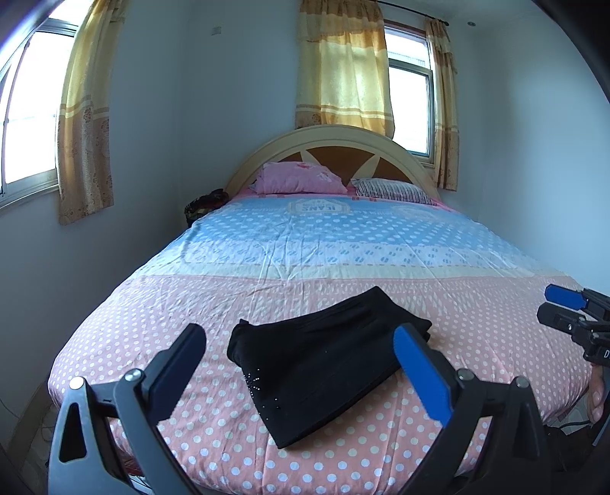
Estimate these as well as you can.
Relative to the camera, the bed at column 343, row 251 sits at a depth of 0.65 m.
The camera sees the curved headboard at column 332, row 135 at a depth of 1.68 m.
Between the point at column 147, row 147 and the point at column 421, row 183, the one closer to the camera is the point at column 147, row 147.
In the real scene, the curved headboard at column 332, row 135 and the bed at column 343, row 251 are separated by 1.44 m, point to point.
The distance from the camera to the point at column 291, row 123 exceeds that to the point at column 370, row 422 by 1.50 m.
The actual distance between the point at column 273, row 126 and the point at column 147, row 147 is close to 1.04 m.
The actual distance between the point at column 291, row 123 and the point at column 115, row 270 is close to 1.72 m.
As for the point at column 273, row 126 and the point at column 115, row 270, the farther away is the point at column 273, row 126.
